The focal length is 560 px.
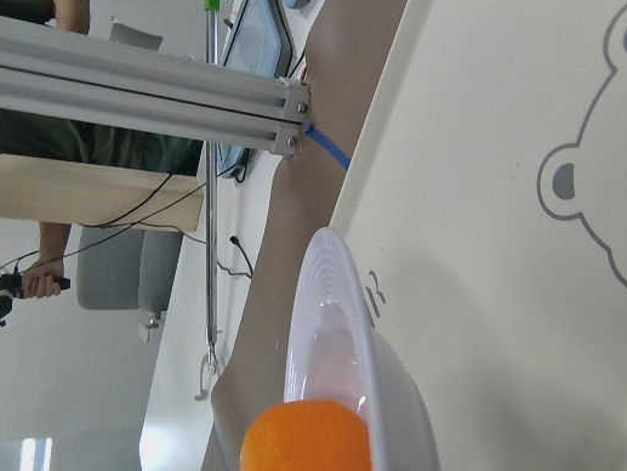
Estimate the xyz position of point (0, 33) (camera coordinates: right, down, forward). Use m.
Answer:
(-0.234, -0.151, 0.420)

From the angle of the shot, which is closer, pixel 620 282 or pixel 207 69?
pixel 620 282

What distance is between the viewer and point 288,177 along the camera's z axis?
22.12 inches

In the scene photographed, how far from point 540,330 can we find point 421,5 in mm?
226

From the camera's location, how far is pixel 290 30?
0.659 metres

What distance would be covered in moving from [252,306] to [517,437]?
0.402 m

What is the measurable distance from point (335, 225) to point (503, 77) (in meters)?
0.189

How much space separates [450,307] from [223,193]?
0.586 m

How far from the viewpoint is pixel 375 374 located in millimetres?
150

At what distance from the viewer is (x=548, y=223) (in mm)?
265

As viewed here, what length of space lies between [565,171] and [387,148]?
15.7cm

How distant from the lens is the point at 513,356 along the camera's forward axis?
27.8 centimetres

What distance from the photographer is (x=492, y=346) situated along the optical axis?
0.291 meters

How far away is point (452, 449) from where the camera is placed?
12.35 inches

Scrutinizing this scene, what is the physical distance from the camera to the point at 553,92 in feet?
0.877

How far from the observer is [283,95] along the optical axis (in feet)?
1.714

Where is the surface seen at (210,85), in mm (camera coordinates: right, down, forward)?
(-91, -132, 493)

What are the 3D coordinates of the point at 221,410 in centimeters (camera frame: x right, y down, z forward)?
(-11.6, 22.1, 71.9)

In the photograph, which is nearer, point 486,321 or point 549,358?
point 549,358

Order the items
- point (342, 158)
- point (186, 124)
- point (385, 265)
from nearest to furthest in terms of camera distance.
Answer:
1. point (385, 265)
2. point (342, 158)
3. point (186, 124)

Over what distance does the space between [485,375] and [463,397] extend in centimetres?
2.2

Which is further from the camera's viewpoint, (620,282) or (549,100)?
(549,100)

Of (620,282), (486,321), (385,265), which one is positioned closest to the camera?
(620,282)
